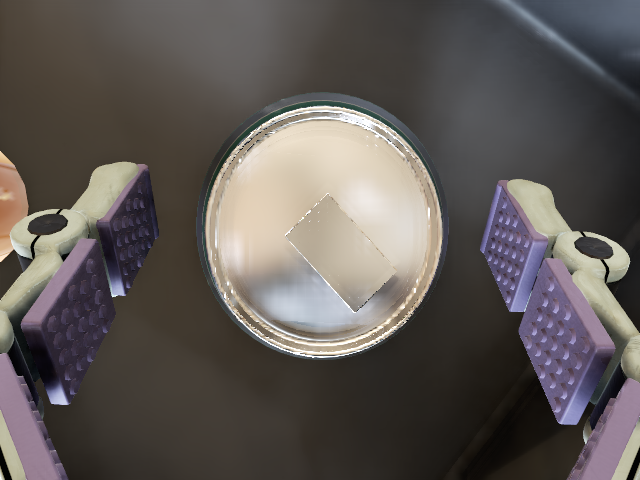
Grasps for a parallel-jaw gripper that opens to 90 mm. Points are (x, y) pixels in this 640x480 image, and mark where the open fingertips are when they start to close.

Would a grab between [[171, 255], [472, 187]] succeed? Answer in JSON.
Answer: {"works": true}

